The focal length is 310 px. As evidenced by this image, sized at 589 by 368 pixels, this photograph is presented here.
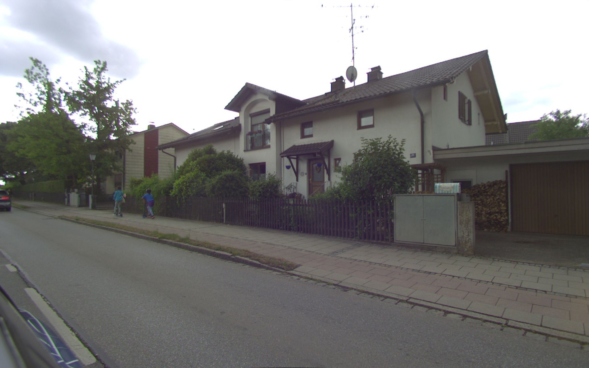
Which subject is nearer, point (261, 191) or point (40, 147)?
point (261, 191)

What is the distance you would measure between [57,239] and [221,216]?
517 cm

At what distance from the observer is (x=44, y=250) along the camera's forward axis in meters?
7.63

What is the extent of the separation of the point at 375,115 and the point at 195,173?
845cm

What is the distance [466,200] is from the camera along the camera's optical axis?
6.59 meters

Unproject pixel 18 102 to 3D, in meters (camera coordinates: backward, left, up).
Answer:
(-27.62, 24.51, 7.09)

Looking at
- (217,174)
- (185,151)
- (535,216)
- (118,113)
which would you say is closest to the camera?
(535,216)

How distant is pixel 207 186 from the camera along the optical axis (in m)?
13.0

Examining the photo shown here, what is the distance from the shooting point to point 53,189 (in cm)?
3147

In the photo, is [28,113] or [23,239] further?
[28,113]

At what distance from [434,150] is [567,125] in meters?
18.6

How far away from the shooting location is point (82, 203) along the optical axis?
2601 cm

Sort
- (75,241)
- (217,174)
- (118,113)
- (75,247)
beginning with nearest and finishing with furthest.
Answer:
1. (75,247)
2. (75,241)
3. (217,174)
4. (118,113)

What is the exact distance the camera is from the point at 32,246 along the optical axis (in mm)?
8301

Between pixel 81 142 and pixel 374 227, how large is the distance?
29.3 metres

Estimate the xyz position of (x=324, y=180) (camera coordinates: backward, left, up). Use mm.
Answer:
(-14300, -1590, 125)

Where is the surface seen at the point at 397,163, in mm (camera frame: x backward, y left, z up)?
(-7720, -2719, 467)

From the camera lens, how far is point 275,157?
1581 cm

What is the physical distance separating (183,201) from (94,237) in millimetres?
4560

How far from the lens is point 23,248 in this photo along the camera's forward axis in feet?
25.8

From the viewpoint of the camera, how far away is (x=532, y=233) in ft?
32.8

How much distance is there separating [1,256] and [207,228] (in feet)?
17.8

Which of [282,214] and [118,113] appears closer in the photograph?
[282,214]
